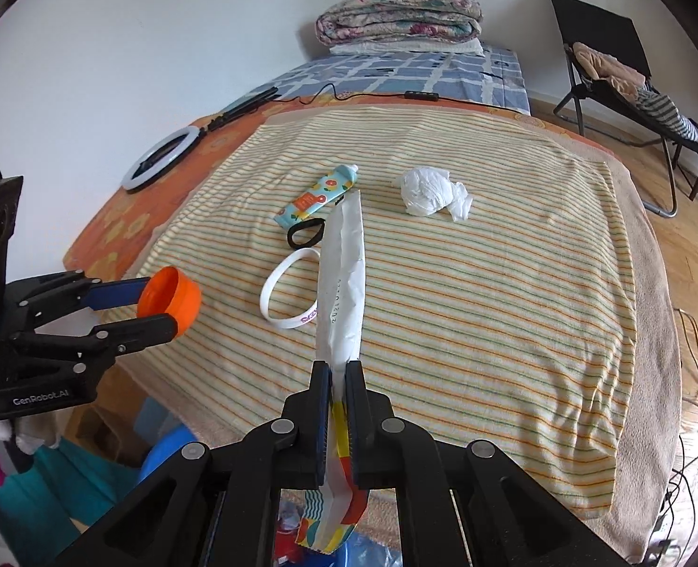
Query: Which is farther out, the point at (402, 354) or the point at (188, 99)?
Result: the point at (188, 99)
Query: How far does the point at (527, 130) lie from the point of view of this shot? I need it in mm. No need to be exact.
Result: 325mm
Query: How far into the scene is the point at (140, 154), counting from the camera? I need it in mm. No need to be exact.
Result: 654mm
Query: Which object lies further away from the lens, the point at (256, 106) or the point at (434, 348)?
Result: the point at (256, 106)
